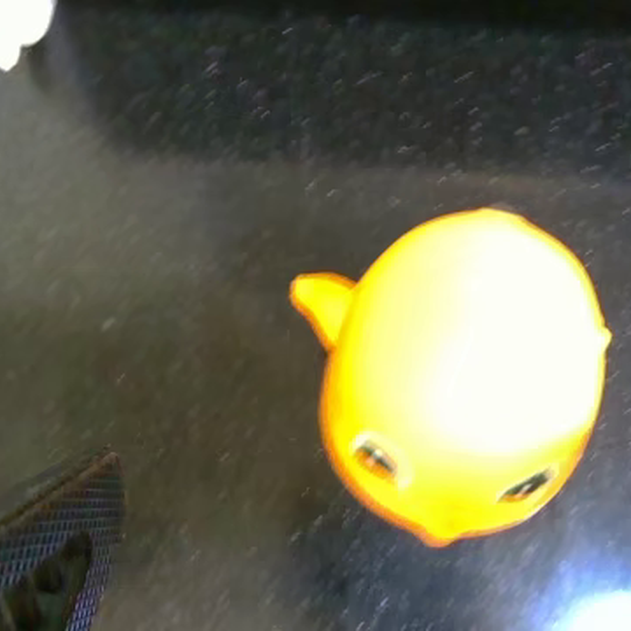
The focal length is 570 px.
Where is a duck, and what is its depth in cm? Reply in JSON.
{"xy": [467, 395], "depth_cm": 10.2}
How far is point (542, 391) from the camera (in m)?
0.104
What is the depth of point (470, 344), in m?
0.104
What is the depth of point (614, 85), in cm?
27.1
